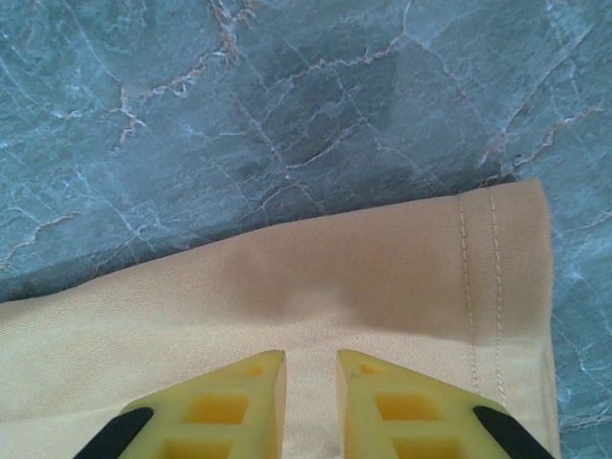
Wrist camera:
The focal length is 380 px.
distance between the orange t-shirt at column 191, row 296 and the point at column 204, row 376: 0.031 meters.
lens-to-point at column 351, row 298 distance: 0.100 meters.
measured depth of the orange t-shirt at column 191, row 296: 0.102 meters.
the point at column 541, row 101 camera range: 0.086 meters.
